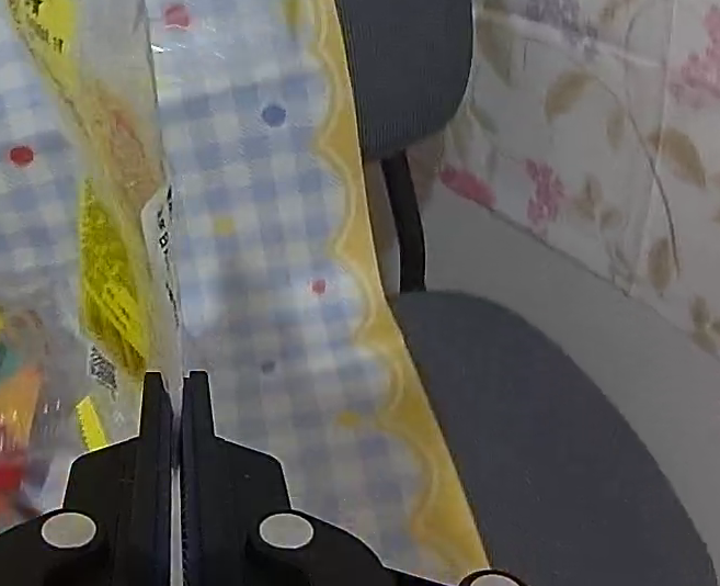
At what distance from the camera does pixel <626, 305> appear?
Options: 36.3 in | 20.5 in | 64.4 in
20.5 in
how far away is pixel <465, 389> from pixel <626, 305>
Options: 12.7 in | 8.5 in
8.5 in
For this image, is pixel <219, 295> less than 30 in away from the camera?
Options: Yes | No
Yes
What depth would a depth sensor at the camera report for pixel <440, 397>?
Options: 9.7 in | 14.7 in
14.7 in
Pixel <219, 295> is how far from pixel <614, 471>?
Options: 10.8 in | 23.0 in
10.8 in
